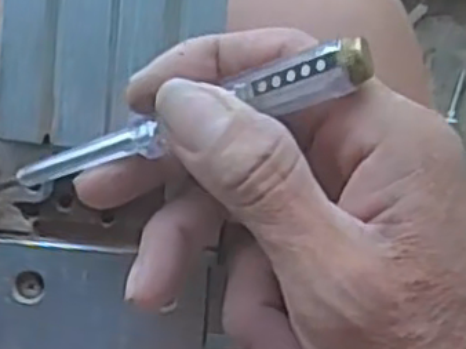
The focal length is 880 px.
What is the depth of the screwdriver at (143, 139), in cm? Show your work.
Edges: (10, 182), (371, 57)
Physical size across the view ≈ 11.4 cm
Size in the image = √((371 − 10)² + (182 − 57)²) = 382 px
Distance from the camera = focal length × physical size / size in the image = 880 × 11.4 / 382 = 26.3 cm
